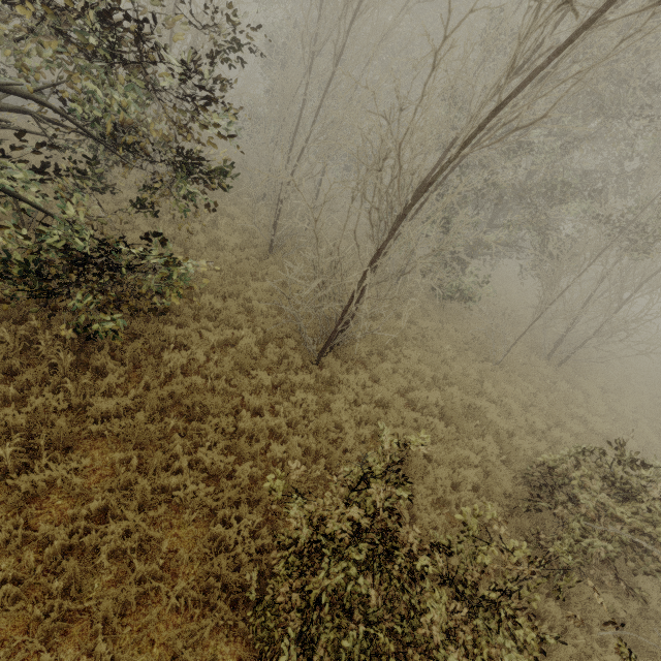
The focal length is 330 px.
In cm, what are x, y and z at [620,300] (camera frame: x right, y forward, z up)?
(1131, 1290, 119)

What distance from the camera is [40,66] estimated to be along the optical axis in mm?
4281

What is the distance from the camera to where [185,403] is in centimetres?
607

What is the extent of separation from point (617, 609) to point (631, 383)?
47.4ft

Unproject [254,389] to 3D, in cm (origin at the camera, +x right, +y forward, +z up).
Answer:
(-173, 754, -136)

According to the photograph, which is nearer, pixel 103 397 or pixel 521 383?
pixel 103 397

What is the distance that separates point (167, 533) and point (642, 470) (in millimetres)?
7769

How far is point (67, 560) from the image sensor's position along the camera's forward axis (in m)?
4.20

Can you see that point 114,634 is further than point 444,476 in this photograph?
No

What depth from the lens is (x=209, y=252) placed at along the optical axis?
36.9 ft

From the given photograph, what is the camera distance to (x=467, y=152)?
4.75 m

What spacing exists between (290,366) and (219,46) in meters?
6.30

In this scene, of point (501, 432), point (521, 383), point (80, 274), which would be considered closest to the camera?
point (80, 274)

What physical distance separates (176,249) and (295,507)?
31.9 ft

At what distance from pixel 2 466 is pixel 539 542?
9268mm

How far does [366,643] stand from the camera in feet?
9.80

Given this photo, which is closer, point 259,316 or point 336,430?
point 336,430

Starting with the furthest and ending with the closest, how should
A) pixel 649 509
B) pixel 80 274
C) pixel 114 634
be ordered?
pixel 649 509 → pixel 80 274 → pixel 114 634

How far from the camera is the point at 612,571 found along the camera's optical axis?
242 inches

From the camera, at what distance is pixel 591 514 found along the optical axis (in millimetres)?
5758

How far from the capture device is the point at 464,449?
8.27 metres

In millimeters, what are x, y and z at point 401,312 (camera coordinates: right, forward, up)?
(2788, 13023, 712)

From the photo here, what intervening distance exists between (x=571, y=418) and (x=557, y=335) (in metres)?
8.30
